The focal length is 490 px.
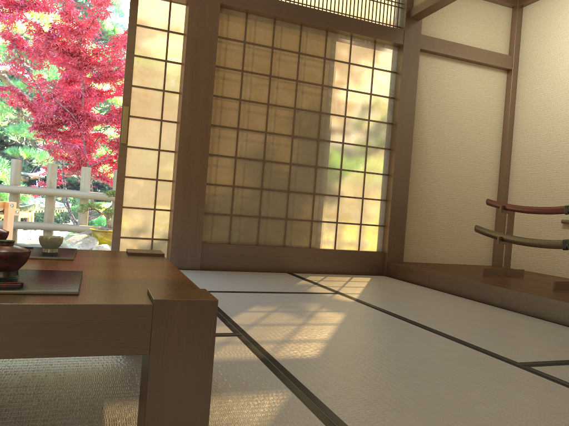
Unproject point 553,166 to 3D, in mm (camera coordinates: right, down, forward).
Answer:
(2581, -446, 4734)

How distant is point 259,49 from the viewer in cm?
430

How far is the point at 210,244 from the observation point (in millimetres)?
4156

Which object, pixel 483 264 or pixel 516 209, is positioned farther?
pixel 483 264

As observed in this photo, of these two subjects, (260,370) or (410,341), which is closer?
(260,370)

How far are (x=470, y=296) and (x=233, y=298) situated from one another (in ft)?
6.08

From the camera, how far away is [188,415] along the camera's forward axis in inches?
39.5

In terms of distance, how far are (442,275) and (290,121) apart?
1.86 meters

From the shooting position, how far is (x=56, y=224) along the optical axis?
241 inches

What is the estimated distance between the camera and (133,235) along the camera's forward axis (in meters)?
4.08

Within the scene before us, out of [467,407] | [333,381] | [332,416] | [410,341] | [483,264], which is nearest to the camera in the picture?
[332,416]

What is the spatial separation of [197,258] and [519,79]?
12.6ft

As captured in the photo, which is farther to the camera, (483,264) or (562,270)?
(483,264)

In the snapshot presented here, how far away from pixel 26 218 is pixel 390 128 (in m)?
7.41

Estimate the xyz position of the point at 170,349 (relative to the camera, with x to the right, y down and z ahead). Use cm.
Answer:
(-23, 27, 98)

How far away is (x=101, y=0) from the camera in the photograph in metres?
5.39

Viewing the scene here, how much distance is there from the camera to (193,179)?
13.3 feet

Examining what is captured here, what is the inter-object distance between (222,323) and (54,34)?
17.1ft

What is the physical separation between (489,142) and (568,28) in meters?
1.26

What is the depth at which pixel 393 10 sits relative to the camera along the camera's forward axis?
188 inches

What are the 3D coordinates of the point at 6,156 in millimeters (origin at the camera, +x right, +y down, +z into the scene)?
(-5081, -1043, 9021)

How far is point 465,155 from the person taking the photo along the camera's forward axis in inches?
201

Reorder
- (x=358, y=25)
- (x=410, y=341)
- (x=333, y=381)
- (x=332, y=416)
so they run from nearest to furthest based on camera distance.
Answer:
(x=332, y=416) → (x=333, y=381) → (x=410, y=341) → (x=358, y=25)
